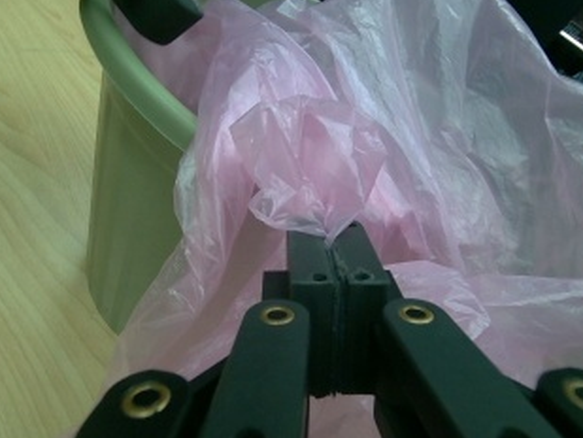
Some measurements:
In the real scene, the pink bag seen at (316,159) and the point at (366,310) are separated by 56 millimeters, point to point.
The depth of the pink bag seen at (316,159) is 121 millimeters.
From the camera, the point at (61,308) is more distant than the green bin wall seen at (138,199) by 75 millimeters.
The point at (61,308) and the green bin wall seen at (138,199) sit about 129 millimeters from each other.
